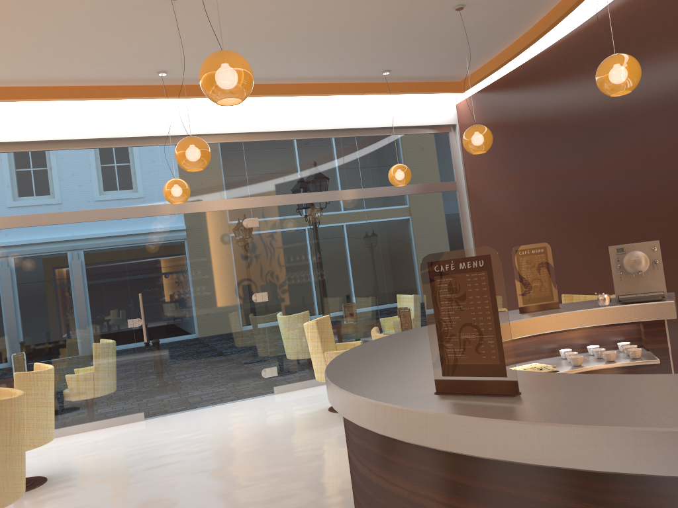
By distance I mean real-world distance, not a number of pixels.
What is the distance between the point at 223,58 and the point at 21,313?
5.15 meters

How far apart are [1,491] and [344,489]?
7.01ft

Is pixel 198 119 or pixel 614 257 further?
pixel 198 119

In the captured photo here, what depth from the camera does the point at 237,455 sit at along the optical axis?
5206 millimetres

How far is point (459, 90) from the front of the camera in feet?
27.7

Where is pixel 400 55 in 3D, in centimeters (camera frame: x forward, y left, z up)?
(708, -74, 240)

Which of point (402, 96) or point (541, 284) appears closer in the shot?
point (541, 284)

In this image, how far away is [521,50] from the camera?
705 centimetres

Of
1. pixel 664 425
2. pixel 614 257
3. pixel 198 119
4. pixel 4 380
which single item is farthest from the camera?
pixel 198 119

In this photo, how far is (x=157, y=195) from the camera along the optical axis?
745cm

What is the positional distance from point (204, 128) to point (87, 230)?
1940 mm

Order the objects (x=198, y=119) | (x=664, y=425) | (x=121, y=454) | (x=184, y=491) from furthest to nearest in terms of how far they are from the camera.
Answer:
(x=198, y=119) > (x=121, y=454) > (x=184, y=491) > (x=664, y=425)

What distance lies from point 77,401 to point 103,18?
4347 millimetres

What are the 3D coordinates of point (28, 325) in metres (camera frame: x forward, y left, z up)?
(6.85, 3.62, -0.84)

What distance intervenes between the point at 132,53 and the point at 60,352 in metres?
3.56

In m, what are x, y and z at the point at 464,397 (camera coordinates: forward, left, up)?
(1.65, -0.35, -0.40)

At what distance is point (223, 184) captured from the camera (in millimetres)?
7740

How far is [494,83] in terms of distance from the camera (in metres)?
7.98

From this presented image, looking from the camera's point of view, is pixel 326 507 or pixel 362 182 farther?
pixel 362 182

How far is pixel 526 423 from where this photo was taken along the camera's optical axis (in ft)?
4.40

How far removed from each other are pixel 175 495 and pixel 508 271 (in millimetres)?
5418

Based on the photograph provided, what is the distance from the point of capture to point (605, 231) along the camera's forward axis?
6310mm

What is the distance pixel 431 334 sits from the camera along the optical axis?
1757 millimetres
